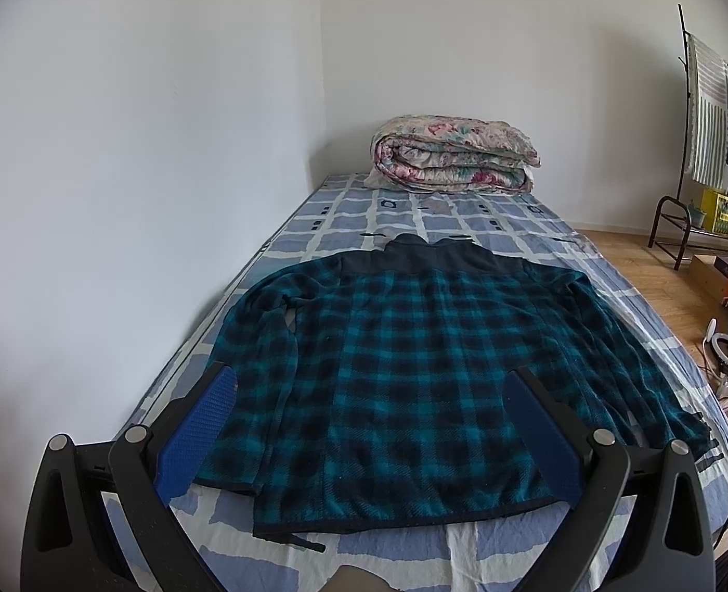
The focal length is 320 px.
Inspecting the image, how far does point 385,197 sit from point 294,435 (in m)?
1.046

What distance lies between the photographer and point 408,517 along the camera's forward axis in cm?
26.1

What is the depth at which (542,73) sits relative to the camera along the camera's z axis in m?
1.252

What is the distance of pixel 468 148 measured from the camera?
1.127 metres

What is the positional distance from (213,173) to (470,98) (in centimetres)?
143.5

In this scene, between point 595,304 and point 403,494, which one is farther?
point 595,304

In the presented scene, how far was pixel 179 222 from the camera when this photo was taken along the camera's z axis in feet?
1.705

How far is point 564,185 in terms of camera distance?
5.233ft

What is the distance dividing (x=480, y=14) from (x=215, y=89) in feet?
4.998

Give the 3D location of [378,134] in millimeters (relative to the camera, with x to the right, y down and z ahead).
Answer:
(60, -651, 1181)

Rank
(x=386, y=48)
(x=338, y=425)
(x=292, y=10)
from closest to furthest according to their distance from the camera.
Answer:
1. (x=338, y=425)
2. (x=292, y=10)
3. (x=386, y=48)

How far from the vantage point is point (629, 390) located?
0.339m

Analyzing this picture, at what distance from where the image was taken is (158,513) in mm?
44

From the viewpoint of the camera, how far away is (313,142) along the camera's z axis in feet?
4.471

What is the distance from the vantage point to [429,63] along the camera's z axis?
4.351ft

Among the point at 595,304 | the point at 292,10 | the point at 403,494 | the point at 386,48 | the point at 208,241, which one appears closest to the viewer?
the point at 403,494

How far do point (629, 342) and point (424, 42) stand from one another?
64.71 inches

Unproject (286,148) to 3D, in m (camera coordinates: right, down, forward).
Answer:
(-0.281, -0.523, 1.036)

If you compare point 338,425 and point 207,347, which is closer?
point 338,425

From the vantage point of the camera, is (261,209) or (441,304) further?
(261,209)

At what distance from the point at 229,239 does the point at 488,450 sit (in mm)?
687

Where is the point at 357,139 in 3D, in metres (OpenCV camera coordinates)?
(-0.037, -0.848, 1.600)

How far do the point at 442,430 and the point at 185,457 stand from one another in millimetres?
341
